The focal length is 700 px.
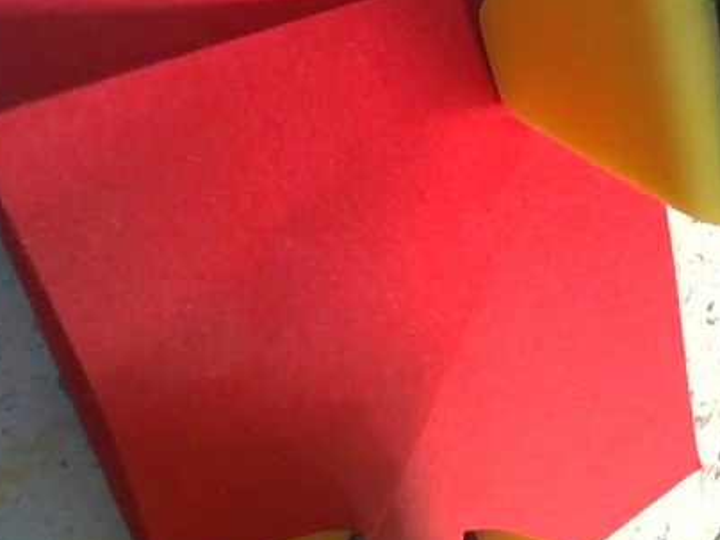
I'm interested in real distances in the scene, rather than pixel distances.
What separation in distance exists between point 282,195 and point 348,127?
0.039 feet

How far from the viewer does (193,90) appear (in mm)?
76

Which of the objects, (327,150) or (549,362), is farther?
(549,362)

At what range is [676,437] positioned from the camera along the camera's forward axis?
0.125 m

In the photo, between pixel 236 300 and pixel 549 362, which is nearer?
pixel 236 300

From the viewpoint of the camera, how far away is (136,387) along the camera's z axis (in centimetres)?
7.5

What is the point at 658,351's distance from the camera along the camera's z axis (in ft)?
0.392

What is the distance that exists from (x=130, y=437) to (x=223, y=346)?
0.045ft

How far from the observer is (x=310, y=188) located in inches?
3.29

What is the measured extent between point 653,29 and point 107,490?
72 millimetres

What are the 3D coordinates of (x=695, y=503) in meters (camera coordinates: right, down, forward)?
(0.066, 0.046, 0.131)

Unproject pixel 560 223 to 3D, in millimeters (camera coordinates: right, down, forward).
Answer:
(30, -7, 104)

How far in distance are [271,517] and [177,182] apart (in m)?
0.042

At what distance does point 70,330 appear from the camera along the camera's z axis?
0.234 feet

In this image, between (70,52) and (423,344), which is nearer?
(70,52)

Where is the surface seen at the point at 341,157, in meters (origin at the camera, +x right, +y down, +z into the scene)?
(-0.002, -0.013, 0.085)

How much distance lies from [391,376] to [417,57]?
41 millimetres

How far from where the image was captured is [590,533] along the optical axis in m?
0.116

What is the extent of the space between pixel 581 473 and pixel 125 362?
7.7 cm

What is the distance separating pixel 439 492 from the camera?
9.8 centimetres

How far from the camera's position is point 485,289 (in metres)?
0.099
